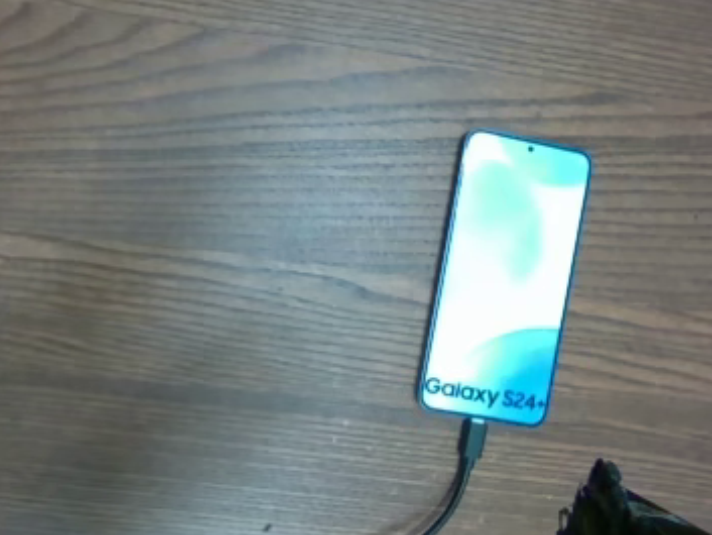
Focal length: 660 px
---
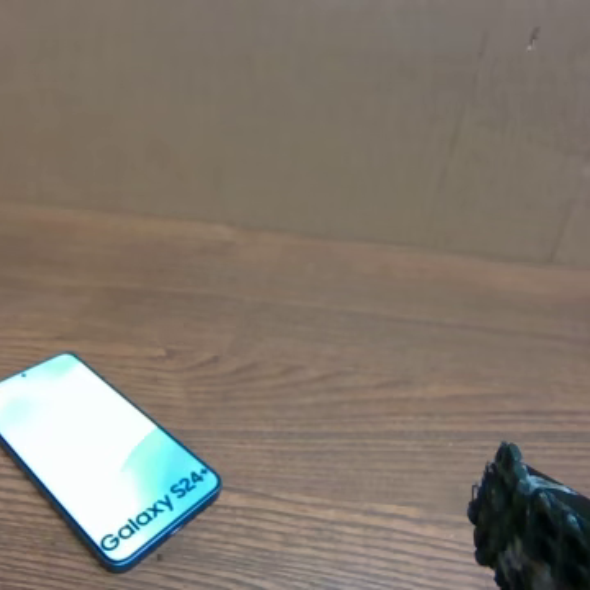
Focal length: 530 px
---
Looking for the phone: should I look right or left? Left.
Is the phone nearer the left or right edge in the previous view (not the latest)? Right.
